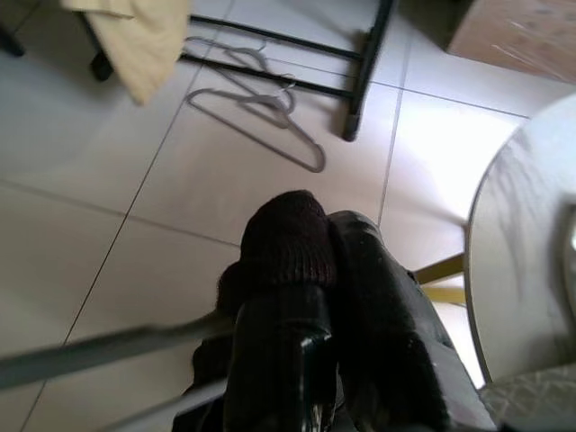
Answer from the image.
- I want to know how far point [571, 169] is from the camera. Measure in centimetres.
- 38.9 centimetres
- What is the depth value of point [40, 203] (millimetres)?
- 811 millimetres
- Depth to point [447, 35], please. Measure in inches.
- 38.6 inches
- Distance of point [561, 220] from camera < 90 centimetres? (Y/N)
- Y
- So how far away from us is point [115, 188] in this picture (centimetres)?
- 82.2 centimetres
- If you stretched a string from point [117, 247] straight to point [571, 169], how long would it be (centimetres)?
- 79.1 centimetres
